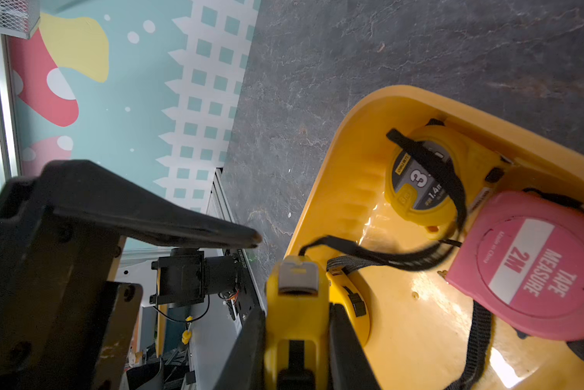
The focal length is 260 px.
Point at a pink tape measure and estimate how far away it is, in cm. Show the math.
Position in the image: (540, 264)
Endpoints: (515, 328), (576, 210)
Apparent size = √((576 − 515)² + (328 − 210)²) = 133 px
True size ≈ 5.7 cm
Distance from the camera = focal length × true size ÷ apparent size = 260 × 5.7 ÷ 133 = 11.1 cm
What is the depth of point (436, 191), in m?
0.154
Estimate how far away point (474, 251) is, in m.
0.141
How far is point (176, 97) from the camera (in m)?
0.596
